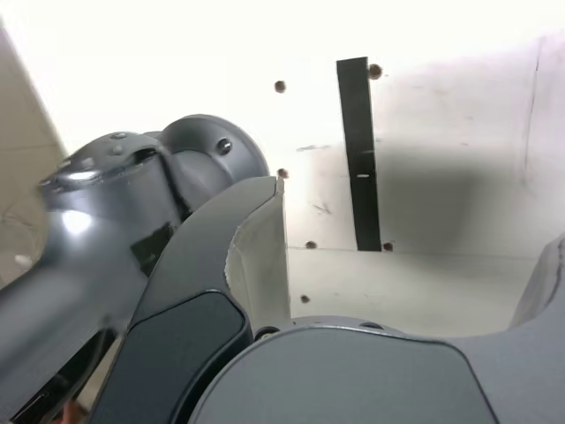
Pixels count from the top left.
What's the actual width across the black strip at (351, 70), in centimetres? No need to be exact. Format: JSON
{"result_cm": 2}
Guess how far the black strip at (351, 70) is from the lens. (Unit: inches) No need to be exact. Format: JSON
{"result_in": 9}
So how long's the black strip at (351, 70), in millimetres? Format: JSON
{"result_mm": 147}
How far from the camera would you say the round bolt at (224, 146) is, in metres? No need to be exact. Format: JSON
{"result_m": 0.26}
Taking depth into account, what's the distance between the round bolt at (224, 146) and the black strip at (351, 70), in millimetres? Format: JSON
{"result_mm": 105}
